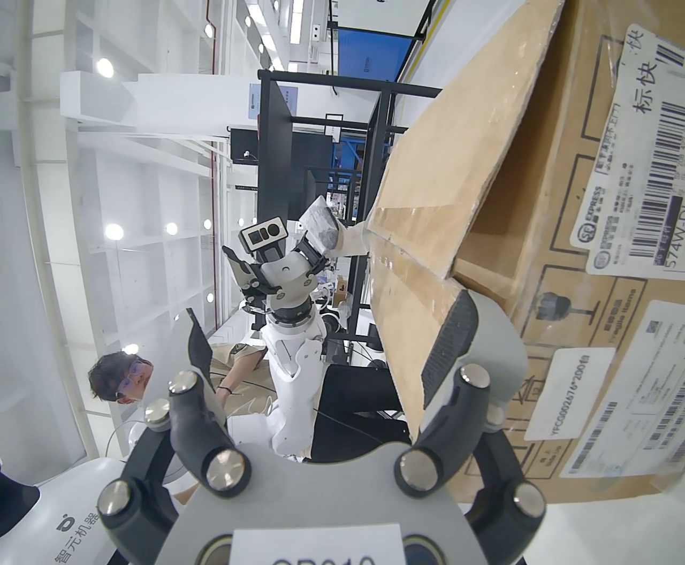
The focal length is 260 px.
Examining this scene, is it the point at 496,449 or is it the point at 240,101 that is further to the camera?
the point at 240,101

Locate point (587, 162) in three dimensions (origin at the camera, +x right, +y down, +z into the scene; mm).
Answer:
(76, -36, 73)

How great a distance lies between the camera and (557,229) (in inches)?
3.11

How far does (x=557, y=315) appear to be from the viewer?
0.289 ft

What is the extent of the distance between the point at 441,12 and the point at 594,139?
2872 mm

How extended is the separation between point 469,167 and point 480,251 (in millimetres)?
35

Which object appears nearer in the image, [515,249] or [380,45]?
[515,249]

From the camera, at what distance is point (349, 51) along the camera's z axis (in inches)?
104.86

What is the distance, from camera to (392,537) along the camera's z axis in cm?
4.7

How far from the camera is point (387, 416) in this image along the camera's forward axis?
35.13 inches

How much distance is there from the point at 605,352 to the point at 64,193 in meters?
4.31

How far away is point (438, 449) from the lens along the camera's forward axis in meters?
0.06

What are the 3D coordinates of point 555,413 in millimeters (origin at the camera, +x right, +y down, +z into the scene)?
(91, 56, 103)

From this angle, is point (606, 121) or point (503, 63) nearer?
point (606, 121)

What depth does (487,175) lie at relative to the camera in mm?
88

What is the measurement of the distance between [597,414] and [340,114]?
4.19m

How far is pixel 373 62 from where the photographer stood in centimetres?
277.4

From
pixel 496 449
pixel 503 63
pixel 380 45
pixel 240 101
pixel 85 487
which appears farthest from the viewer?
pixel 240 101

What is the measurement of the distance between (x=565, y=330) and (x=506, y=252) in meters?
0.04

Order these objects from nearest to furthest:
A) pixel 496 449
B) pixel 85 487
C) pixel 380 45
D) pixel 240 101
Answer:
pixel 496 449
pixel 85 487
pixel 380 45
pixel 240 101

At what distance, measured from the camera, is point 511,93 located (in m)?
0.08

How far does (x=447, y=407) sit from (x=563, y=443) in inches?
3.56

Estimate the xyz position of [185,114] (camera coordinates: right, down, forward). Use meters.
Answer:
(-2.050, -2.214, 3.350)
